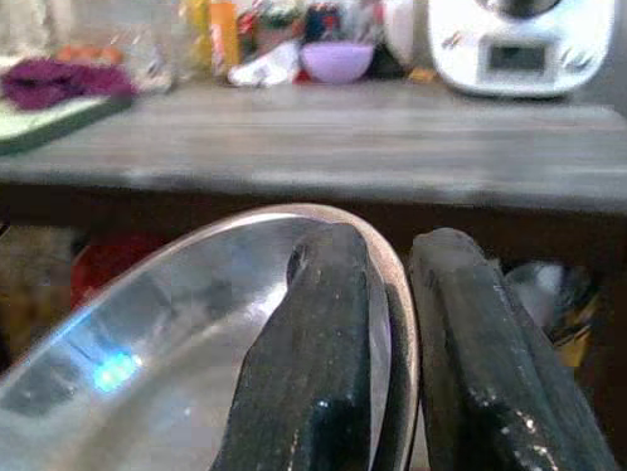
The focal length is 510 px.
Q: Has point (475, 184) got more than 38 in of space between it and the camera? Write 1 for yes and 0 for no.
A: 0
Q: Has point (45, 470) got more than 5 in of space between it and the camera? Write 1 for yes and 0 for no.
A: 1
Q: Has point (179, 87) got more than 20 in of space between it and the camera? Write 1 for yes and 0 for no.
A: 1
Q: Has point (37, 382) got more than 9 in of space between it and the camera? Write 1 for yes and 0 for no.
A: 0
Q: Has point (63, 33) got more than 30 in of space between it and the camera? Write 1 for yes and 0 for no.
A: 1
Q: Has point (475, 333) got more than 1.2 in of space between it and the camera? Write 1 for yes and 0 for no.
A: 1
